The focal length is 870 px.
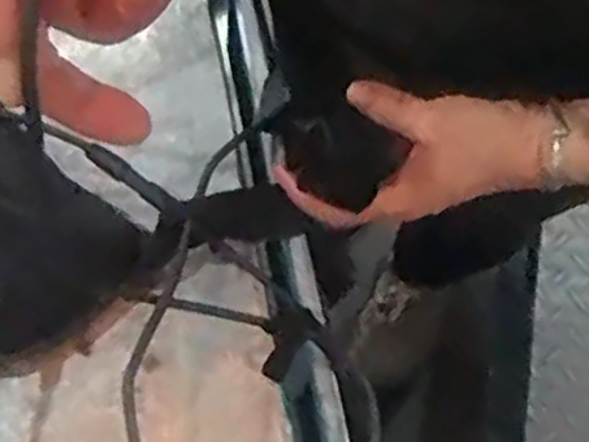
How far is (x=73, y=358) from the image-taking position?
1.533ft

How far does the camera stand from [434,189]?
1.484 ft

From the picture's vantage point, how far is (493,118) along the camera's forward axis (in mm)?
434

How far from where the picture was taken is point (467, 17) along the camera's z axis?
0.385m

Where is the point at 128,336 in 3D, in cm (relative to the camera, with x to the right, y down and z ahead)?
(-8.8, 6.0, 46.5)

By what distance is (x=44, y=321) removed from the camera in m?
0.436

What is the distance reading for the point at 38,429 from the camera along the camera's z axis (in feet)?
1.502

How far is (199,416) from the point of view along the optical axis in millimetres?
466

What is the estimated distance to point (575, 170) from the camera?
44.0 centimetres

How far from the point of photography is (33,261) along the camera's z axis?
0.432 metres

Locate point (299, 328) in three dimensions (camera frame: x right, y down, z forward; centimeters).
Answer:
(0.3, 5.2, 42.9)

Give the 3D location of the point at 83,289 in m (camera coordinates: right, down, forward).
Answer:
(-0.106, 0.034, 0.439)
